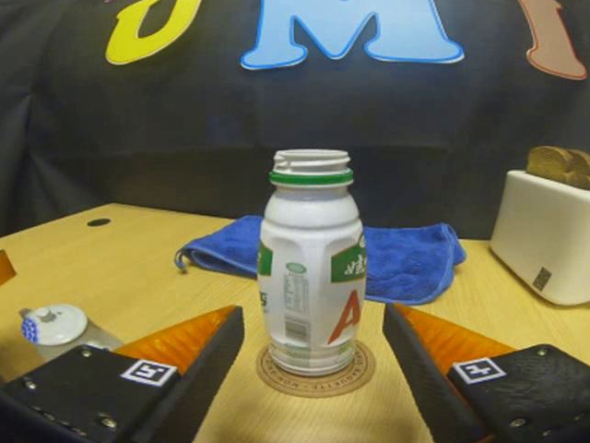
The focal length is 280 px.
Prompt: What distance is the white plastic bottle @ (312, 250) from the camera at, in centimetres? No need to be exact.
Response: 13 cm

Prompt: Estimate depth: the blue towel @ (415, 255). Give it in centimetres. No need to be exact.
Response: 33 cm

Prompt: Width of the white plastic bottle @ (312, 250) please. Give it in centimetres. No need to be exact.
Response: 6 cm

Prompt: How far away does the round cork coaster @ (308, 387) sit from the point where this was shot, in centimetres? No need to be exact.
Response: 16 cm

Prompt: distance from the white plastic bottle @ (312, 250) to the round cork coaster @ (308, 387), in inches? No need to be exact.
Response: 5 in

